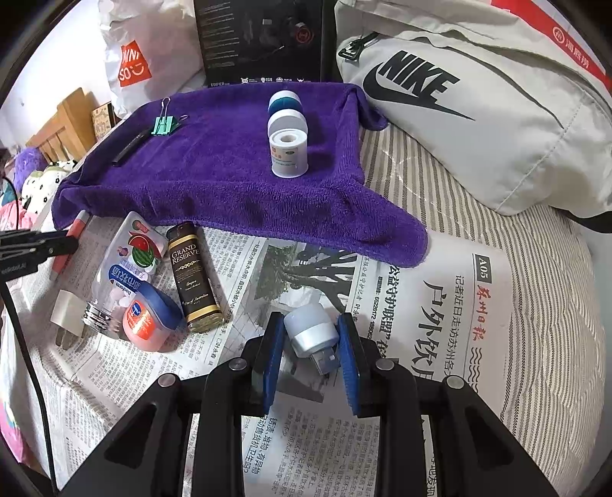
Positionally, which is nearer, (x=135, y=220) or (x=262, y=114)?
(x=135, y=220)

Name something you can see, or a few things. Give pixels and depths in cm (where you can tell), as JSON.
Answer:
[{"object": "newspaper", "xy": [421, 306], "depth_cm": 12.6}, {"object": "white plug", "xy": [67, 314]}, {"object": "clear candy bottle", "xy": [122, 268]}, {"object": "blue-lidded jar", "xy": [149, 321], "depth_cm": 10.4}, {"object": "grey Nike bag", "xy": [478, 126], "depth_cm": 13.5}]

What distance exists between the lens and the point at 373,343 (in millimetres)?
91

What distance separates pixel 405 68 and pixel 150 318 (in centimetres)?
29.6

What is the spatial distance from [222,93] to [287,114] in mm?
157

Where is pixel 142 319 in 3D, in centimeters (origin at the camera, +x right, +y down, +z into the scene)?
(-9.4, 3.3, 10.4)

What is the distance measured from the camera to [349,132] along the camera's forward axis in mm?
165

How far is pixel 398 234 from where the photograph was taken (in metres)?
0.13

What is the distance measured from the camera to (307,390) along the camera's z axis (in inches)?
4.19

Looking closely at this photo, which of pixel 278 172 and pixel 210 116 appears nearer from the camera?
pixel 278 172

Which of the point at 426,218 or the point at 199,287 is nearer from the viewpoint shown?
the point at 199,287

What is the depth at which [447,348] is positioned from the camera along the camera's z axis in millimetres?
111

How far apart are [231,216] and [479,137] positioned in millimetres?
206

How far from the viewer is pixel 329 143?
0.668 ft

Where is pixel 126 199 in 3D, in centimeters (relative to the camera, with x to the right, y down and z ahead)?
(-14.7, -4.9, 14.0)

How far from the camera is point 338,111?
22.0cm

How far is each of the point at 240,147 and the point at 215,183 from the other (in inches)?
3.87

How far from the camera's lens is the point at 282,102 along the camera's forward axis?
189 mm
